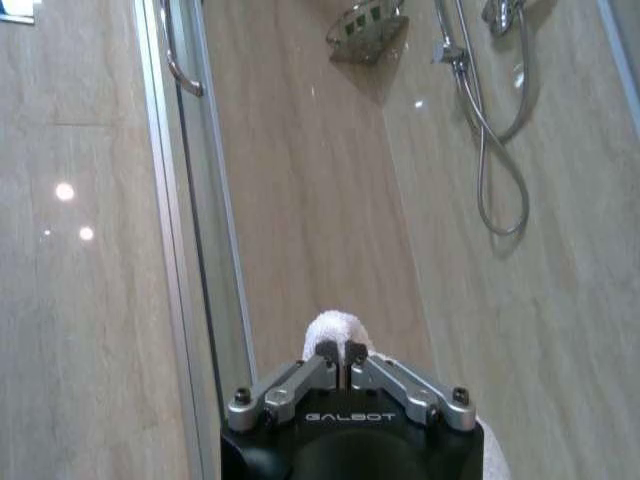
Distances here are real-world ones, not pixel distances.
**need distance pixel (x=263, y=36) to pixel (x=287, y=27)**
0.109 metres

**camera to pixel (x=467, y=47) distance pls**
0.960 metres

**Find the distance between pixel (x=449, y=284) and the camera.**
1.048 metres

